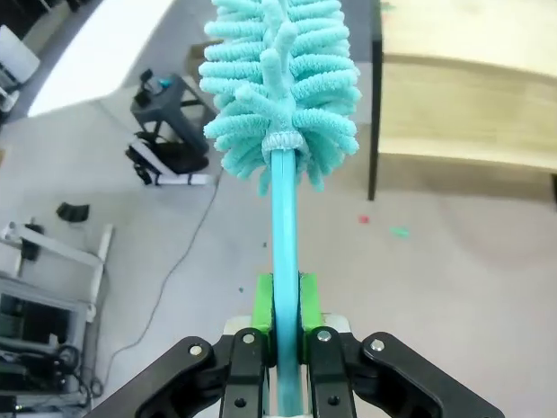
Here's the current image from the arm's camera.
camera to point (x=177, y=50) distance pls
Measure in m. 2.181 m
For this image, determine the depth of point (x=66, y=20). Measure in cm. 359.0 cm
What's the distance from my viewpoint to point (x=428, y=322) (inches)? 18.8 in
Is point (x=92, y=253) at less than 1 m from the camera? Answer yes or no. no
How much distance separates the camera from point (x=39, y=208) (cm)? 206.4 cm
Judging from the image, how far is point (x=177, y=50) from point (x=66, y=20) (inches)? 129.4 in
